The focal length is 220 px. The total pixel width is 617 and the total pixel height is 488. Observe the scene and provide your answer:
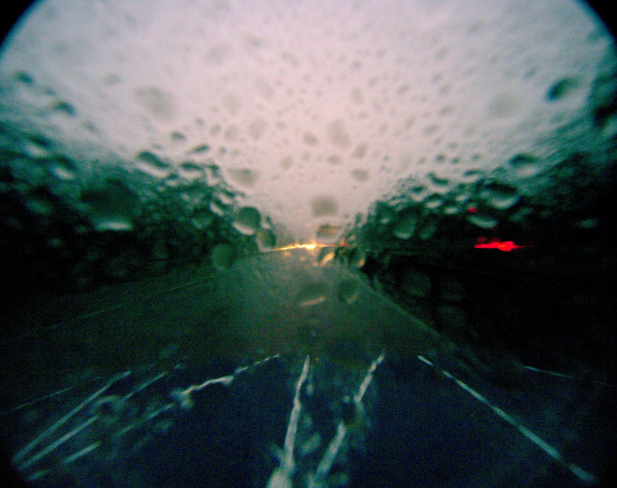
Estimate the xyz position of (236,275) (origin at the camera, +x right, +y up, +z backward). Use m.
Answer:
(-4.33, -1.70, -12.82)

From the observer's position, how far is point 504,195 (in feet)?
138

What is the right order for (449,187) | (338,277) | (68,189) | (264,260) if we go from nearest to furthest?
(338,277)
(264,260)
(68,189)
(449,187)

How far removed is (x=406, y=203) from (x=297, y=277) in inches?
2631

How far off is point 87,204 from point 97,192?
1603 centimetres

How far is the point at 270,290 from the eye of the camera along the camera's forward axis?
8182mm

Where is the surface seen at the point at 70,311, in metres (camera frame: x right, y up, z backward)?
(-6.91, -1.87, -6.27)

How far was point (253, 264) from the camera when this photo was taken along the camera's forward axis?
19.9m

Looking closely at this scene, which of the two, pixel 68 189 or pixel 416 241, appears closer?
pixel 68 189

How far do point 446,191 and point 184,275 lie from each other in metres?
88.9

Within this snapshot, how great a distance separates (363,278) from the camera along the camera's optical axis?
10.2m

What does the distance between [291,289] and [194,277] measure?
7.34m

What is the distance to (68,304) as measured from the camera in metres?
7.04

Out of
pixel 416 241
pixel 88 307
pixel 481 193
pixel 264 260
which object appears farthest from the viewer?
pixel 481 193

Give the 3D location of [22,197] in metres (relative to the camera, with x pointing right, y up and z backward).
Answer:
(-37.92, 6.44, -28.60)

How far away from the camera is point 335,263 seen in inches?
708

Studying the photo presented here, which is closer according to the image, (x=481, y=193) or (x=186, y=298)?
(x=186, y=298)

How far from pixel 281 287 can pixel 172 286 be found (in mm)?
5321

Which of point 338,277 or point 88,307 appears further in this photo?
point 338,277

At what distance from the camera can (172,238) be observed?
49.6 meters

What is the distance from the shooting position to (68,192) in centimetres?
4015

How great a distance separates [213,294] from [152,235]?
4801 centimetres

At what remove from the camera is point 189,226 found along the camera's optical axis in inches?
1966
